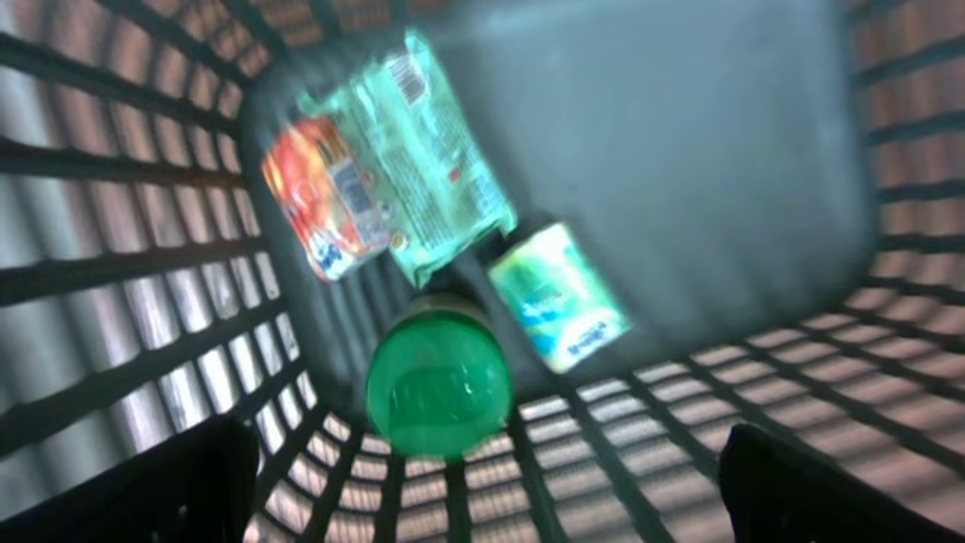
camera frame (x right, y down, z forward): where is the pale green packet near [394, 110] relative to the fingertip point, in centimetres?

(-4.8, -12.2, 17.1)

